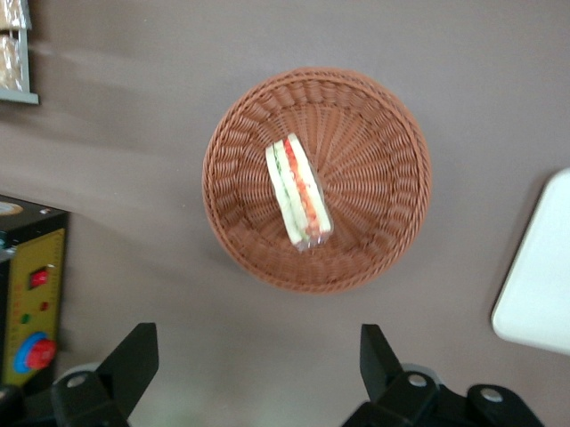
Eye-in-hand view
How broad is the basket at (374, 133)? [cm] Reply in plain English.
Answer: The true width of the basket at (374, 133) is 28.8 centimetres.
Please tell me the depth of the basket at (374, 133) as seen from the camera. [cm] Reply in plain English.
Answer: The basket at (374, 133) has a depth from the camera of 46.6 centimetres.
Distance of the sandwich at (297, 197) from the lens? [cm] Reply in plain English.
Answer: The sandwich at (297, 197) appears at a camera distance of 39.9 centimetres.
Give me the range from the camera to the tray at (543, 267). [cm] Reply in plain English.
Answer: The tray at (543, 267) lies at roughly 50.9 centimetres from the camera.
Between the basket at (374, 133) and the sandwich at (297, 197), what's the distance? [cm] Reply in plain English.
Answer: Going straight from the basket at (374, 133) to the sandwich at (297, 197) covers 15.4 centimetres.
